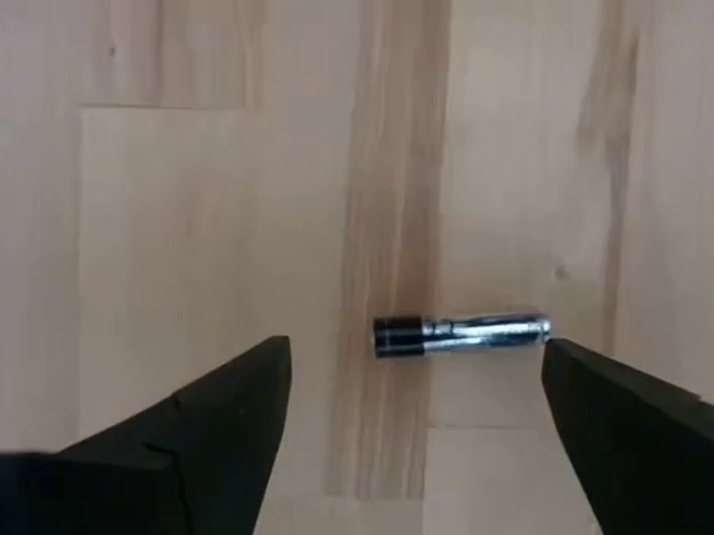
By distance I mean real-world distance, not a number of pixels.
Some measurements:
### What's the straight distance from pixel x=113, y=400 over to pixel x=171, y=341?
0.9 inches

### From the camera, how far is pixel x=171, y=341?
4.9 inches

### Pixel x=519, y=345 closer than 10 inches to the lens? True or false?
true

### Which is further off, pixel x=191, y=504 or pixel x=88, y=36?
pixel x=88, y=36

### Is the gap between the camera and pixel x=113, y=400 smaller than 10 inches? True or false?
true

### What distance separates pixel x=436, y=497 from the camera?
4.9 inches

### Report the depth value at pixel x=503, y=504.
4.9 inches

